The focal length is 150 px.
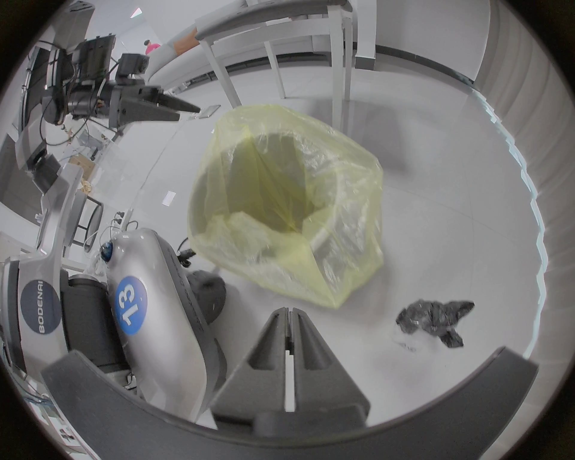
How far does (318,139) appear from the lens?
0.193m

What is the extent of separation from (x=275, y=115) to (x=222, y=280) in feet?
1.331

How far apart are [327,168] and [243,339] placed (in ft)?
1.422

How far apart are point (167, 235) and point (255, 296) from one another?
439 millimetres

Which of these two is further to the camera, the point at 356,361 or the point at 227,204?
the point at 356,361

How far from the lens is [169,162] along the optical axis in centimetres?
69.5

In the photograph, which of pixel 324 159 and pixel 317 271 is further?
pixel 324 159

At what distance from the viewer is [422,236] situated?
33.8 centimetres

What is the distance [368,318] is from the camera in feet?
1.021

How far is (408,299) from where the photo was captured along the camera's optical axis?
11.89 inches

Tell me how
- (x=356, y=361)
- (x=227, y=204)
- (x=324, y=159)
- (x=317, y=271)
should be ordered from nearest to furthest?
(x=317, y=271), (x=324, y=159), (x=227, y=204), (x=356, y=361)

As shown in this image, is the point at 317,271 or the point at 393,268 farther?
the point at 393,268

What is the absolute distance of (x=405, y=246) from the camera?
343 mm

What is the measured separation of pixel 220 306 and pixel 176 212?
427mm

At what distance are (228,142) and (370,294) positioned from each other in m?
0.436

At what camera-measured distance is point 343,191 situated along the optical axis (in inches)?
6.42

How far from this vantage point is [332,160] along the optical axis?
0.182 metres

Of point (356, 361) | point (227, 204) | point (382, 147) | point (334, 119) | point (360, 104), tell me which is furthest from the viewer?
point (360, 104)

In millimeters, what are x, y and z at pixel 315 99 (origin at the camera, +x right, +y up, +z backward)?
(142, 640, -612)

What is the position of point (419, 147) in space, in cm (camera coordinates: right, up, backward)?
(49.4, 30.8, -42.1)

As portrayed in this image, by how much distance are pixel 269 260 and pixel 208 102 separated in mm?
1341

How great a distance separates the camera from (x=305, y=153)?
20.6 cm

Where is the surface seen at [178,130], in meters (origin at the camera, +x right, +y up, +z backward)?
(-0.743, 0.690, -0.823)
